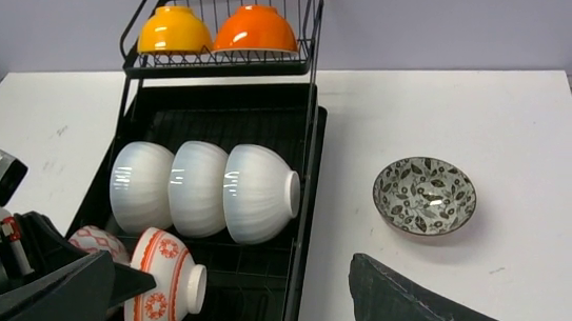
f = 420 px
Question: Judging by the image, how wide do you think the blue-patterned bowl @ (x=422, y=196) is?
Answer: 4.6 inches

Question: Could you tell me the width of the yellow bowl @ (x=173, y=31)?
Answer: 3.6 inches

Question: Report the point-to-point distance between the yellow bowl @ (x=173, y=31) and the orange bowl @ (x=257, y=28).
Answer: 4.8 inches

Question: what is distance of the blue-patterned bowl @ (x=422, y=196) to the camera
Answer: 21.6 inches

